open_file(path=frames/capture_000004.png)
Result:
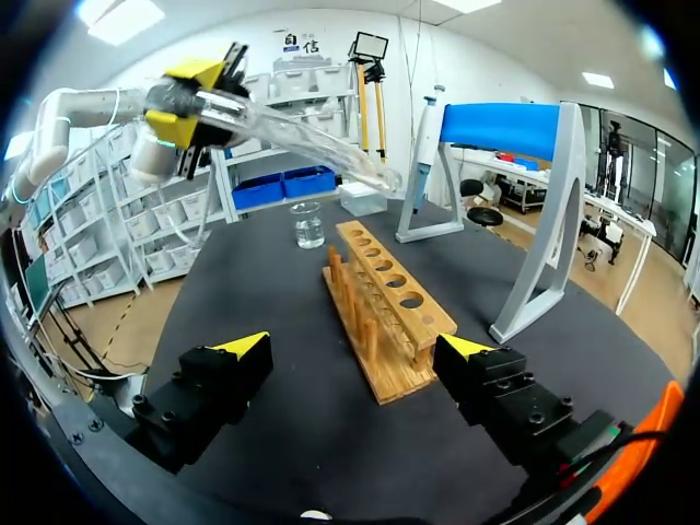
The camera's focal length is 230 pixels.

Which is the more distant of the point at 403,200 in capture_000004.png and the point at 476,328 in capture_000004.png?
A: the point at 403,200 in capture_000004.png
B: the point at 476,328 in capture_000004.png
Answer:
A
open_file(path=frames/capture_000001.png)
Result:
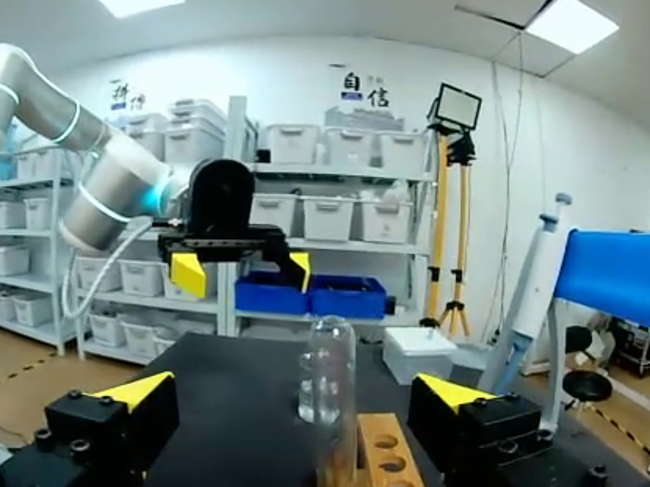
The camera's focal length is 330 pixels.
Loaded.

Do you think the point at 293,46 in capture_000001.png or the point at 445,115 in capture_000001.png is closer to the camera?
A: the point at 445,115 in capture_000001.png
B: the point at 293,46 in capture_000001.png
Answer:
A
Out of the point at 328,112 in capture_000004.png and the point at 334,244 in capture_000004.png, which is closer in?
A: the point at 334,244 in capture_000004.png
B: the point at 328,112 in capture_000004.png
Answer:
A
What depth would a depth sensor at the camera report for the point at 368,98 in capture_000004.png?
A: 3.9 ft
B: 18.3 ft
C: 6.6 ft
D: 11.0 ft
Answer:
C
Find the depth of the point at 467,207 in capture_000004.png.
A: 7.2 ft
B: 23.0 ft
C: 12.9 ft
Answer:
A
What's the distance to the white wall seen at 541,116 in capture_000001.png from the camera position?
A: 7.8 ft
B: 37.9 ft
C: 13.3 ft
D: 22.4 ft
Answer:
A
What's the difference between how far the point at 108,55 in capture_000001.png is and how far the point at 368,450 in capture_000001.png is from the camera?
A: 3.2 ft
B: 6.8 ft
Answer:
B
